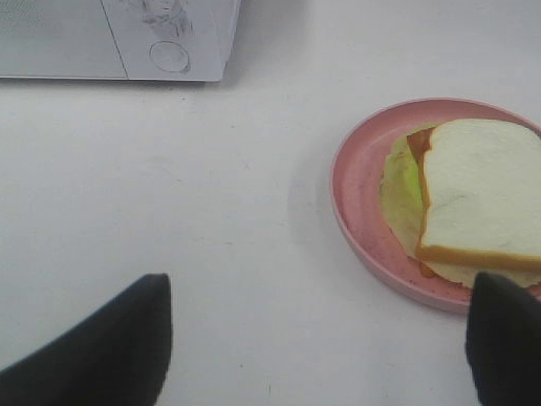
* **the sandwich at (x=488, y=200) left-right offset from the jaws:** Right 12.7 centimetres
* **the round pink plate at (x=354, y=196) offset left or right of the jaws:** Right 3.4 centimetres
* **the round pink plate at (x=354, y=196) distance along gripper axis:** 30.3 centimetres
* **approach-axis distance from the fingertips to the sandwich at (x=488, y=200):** 24.8 centimetres
